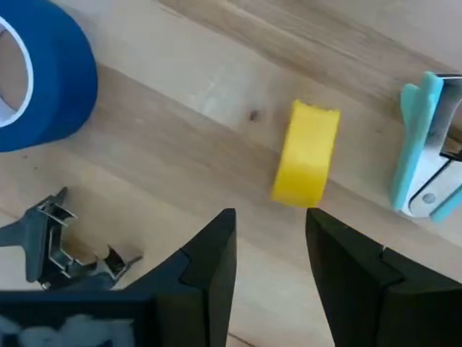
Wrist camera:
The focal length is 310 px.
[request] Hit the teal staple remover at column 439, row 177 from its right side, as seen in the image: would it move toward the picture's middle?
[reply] yes
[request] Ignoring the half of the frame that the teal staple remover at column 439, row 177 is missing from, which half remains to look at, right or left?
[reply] right
